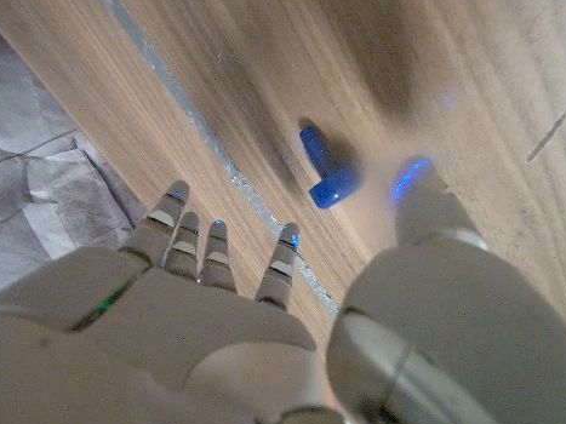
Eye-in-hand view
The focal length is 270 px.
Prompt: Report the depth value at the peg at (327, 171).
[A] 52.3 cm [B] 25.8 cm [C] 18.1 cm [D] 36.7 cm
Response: C

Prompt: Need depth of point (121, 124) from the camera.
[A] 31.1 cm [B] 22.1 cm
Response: A

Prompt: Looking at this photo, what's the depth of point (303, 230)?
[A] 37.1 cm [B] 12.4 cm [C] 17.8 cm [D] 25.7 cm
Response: D

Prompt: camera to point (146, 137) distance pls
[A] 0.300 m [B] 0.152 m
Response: A

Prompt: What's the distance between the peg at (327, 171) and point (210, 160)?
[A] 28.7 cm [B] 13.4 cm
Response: B

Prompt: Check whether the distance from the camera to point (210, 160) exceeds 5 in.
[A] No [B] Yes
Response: B

